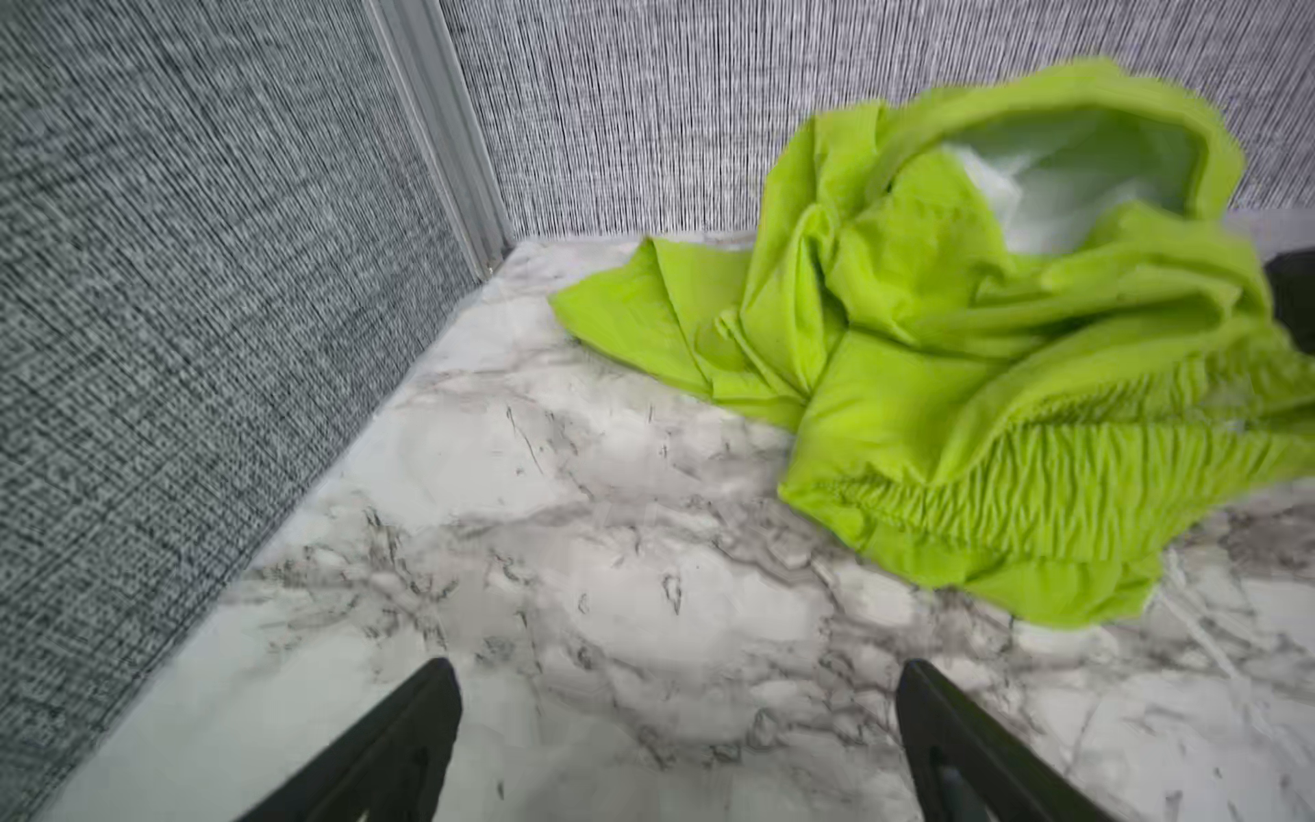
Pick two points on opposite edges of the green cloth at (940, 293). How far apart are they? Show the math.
Physical span ≈ 26.6 cm
Edge pixels: (818, 115), (1147, 594)
Span in the image = √((1147 - 818)² + (594 - 115)²) = 581 px
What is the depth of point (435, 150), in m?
0.434
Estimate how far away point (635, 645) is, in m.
0.175
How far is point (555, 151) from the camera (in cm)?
46.2
